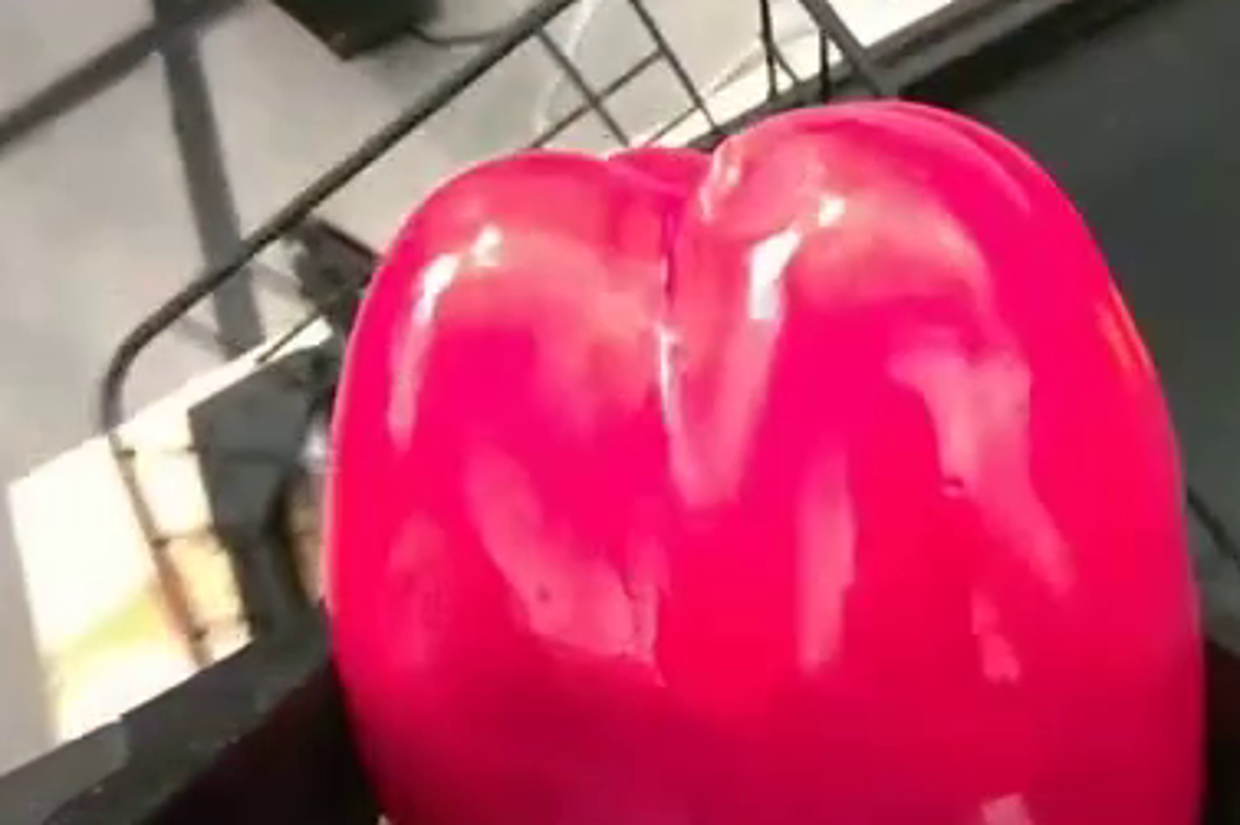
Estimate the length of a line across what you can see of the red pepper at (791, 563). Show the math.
Physical span: about 6.7 cm
Edge pixels: (327, 563), (1189, 563)
Apparent span = 1189 - 327 = 862 px
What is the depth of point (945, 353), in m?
0.073
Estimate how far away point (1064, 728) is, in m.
0.074
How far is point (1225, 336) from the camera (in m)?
0.316
